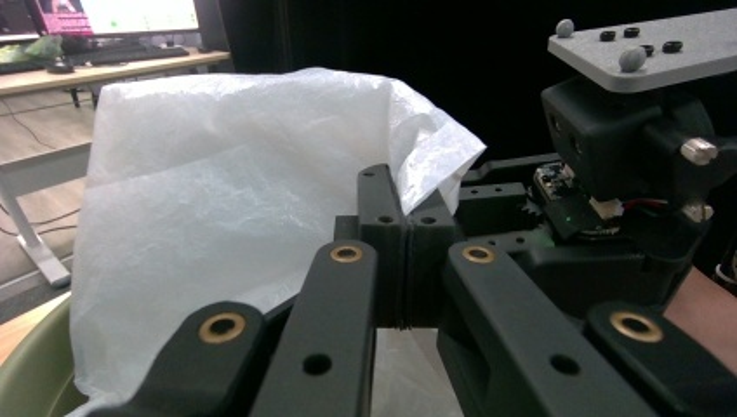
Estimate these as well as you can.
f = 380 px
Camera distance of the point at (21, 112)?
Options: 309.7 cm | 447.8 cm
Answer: 309.7 cm
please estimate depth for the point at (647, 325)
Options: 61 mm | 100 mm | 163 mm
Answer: 61 mm
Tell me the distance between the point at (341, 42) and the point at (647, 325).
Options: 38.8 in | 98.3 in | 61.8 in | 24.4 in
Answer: 61.8 in
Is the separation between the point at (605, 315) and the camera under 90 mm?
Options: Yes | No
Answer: Yes
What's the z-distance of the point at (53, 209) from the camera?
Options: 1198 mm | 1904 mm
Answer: 1904 mm
